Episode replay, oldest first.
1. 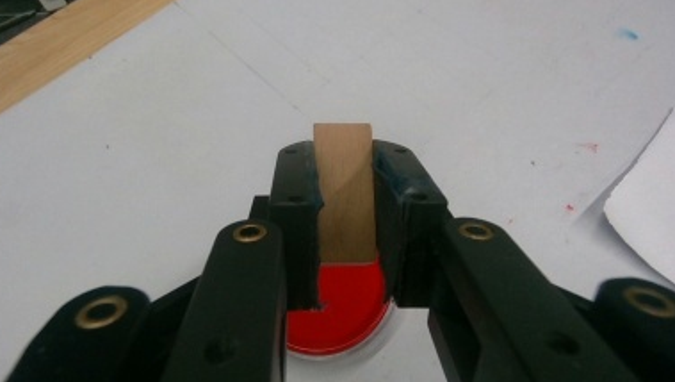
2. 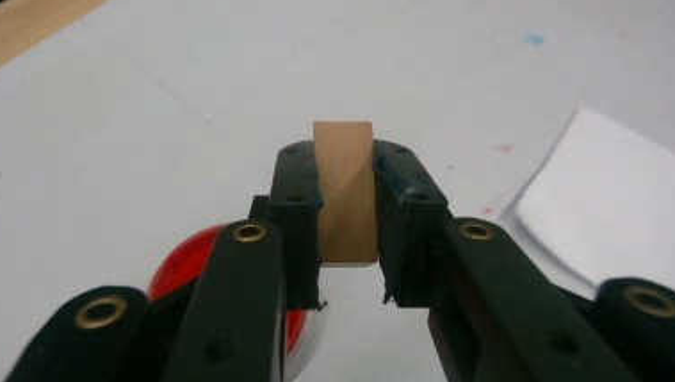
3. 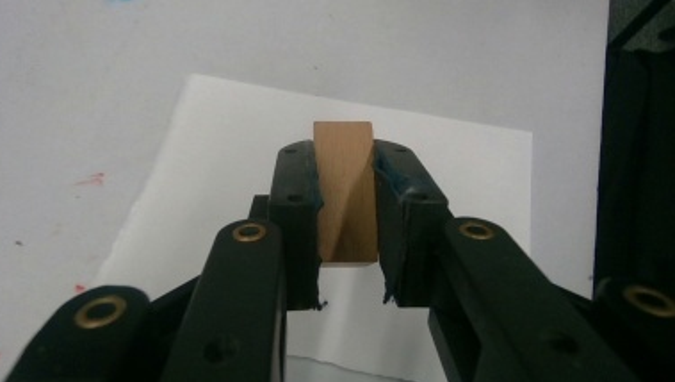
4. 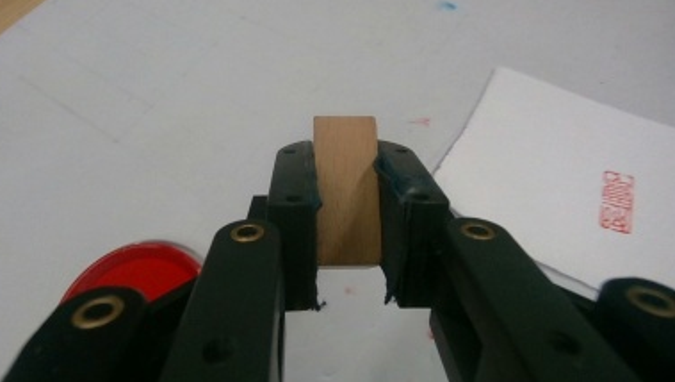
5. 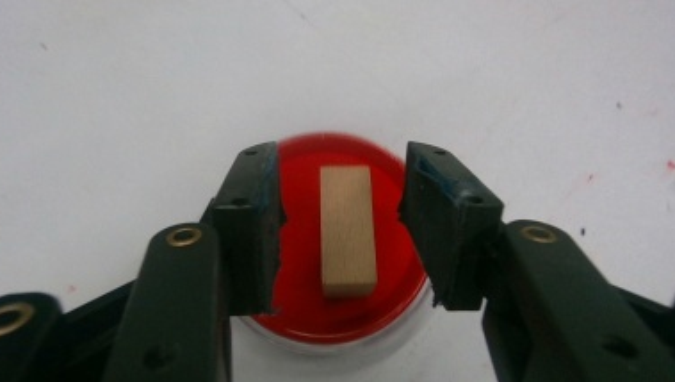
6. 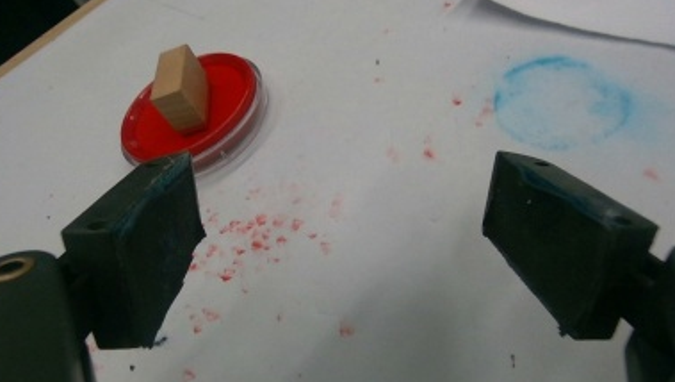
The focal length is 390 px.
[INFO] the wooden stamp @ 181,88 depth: 6.4 inches
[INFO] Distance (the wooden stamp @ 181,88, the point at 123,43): 7.0 inches
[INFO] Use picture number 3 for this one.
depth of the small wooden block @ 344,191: 4.1 inches
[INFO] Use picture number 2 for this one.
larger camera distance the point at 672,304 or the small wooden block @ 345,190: the small wooden block @ 345,190
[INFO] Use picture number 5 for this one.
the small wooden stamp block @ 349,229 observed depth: 4.3 inches
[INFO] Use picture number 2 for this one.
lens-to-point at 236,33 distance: 10.9 inches
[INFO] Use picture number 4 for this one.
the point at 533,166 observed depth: 8.0 inches
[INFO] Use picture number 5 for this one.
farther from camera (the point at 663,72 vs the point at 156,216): the point at 663,72
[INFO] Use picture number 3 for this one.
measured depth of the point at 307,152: 4.2 inches
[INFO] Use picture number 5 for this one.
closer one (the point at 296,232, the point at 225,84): the point at 296,232
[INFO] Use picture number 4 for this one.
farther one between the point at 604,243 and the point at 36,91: the point at 36,91
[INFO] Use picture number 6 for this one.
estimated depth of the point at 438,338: 4.5 inches
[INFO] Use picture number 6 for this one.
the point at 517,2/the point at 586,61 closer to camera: the point at 586,61
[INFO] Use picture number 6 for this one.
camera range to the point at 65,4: 53.8 inches
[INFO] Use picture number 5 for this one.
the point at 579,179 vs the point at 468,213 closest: the point at 468,213
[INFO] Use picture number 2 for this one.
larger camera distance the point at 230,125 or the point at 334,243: the point at 230,125
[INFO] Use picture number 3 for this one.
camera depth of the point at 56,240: 5.7 inches
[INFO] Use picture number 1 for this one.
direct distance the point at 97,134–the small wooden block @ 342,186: 9.0 inches
